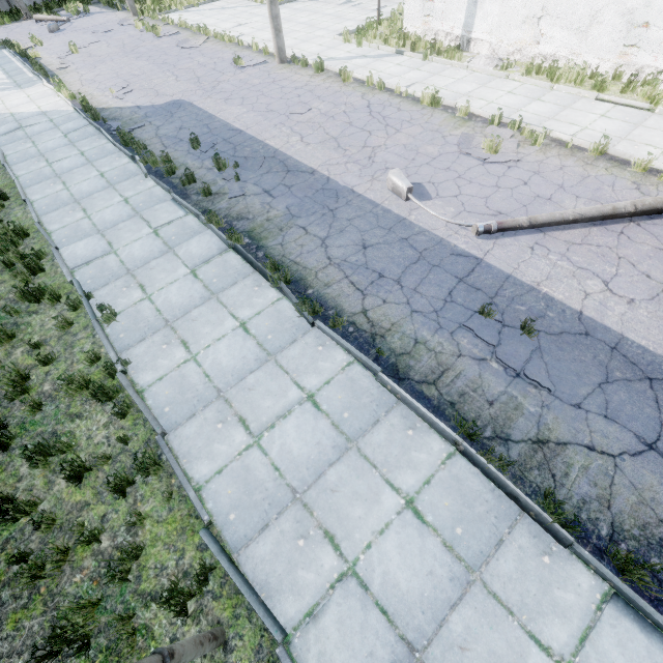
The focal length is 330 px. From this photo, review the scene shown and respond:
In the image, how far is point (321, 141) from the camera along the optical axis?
10.2 m

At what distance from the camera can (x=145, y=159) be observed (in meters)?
10.0

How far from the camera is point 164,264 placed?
7.30 m

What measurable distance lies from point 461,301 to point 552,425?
244 cm

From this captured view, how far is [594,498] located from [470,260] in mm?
4365

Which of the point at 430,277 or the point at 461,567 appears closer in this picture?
the point at 461,567

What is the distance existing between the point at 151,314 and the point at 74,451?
2.63m

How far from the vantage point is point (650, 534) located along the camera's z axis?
3.84 meters

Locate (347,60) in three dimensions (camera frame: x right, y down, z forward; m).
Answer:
(0.70, -11.73, 14.36)

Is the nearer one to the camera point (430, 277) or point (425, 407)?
point (425, 407)

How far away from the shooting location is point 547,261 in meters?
6.50

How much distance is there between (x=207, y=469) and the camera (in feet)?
15.2

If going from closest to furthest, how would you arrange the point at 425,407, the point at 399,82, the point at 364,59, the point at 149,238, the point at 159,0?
1. the point at 425,407
2. the point at 149,238
3. the point at 399,82
4. the point at 364,59
5. the point at 159,0

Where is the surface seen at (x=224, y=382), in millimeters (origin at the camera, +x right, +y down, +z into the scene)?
(-1761, 842, 5445)

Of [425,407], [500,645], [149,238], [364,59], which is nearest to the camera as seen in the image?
[500,645]

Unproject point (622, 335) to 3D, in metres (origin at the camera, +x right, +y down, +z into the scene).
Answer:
(4.74, 0.06, 5.41)

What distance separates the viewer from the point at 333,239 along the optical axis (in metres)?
7.37

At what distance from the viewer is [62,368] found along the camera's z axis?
5859mm

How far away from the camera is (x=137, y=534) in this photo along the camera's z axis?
424cm

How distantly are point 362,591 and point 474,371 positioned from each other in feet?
11.0

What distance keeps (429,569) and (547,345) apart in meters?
3.81

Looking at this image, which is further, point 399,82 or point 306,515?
point 399,82

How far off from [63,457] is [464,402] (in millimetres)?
6002
